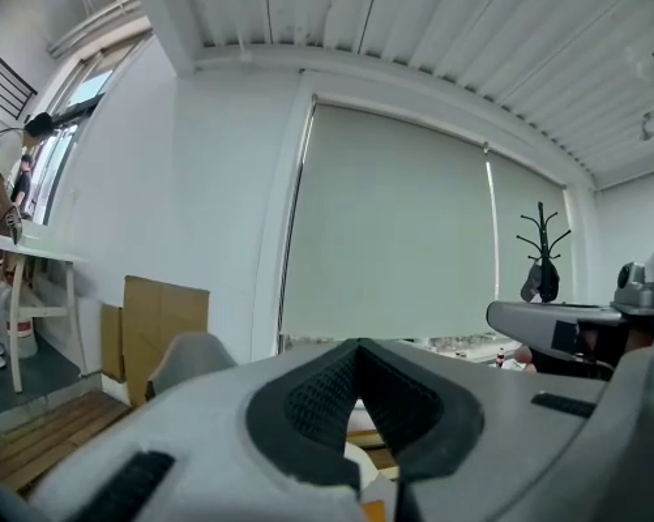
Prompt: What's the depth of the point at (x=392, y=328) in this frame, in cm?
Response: 126.4cm

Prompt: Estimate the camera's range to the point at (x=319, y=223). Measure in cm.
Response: 129.0cm

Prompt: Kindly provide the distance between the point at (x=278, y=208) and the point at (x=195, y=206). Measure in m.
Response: 0.531m

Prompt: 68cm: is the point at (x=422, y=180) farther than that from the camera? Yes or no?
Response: Yes

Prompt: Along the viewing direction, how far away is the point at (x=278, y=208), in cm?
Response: 106.5cm

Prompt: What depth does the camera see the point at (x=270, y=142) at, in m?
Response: 1.123m

